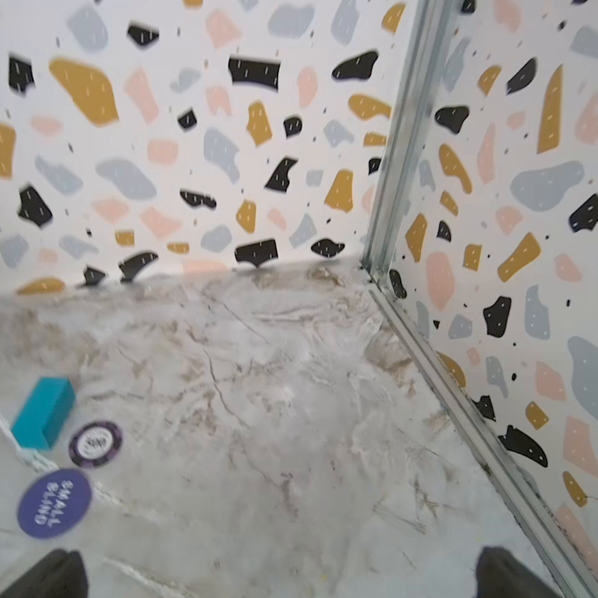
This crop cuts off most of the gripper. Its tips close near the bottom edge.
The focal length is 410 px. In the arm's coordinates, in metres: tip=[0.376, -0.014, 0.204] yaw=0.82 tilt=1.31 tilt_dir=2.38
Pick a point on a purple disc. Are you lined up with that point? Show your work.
Purple disc: at (53, 506)
Going straight down, the gripper lands: below the picture
Offset right in the picture ≈ -0.153 m
Offset up in the picture ≈ 0.106 m
Picture right, in the arm's axes = (cos(yaw), sin(yaw)) = (cos(0.82), sin(0.82)) = (0.682, 0.731)
Picture up, in the arm's axes = (-sin(yaw), cos(yaw)) = (-0.731, 0.682)
Move = offset right × picture right + offset up × picture up = -0.153 × (0.682, 0.731) + 0.106 × (-0.731, 0.682) = (-0.182, -0.040) m
New position = tip + move = (0.376, -0.014) + (-0.182, -0.040) = (0.194, -0.054) m
Length of the move = √((-0.182)² + (-0.040)²) = 0.186 m
Lined up (within 0.02 m)? 0.186 ≥ 0.02, so no
